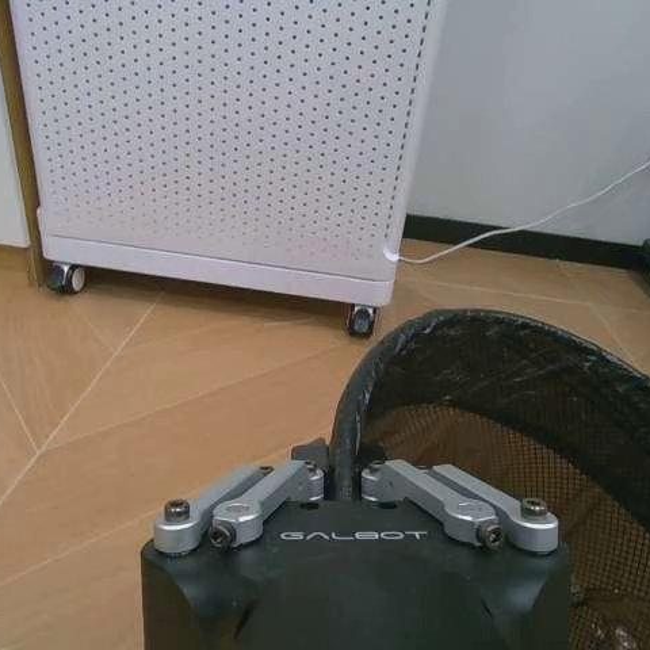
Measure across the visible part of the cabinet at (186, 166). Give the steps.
Actual size: about 54.2 cm
Opposite edges: (35, 166), (413, 166)
Apparent size = 413 - 35 = 378 px
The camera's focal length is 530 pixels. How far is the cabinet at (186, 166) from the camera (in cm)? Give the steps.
Depth = focal length * actual size / apparent size = 530 * 54.2 / 378 = 76.0 cm
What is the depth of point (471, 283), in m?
1.085
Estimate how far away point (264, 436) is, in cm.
62.8
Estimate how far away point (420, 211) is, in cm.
124.4
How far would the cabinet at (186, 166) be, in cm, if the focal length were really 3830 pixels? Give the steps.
Depth = focal length * actual size / apparent size = 3830 * 54.2 / 378 = 549.2 cm
